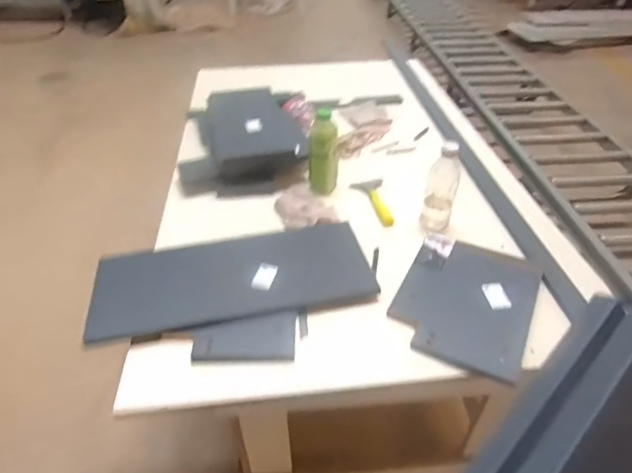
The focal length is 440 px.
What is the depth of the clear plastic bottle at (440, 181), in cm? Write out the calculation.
Opposite edges: (452, 141), (430, 232)
True size ≈ 23.5 cm
Size in pixels = √((452 - 430)² + (232 - 141)²) = 94 px
Depth = focal length · true size / size in pixels = 440 · 23.5 / 94 = 110.0 cm
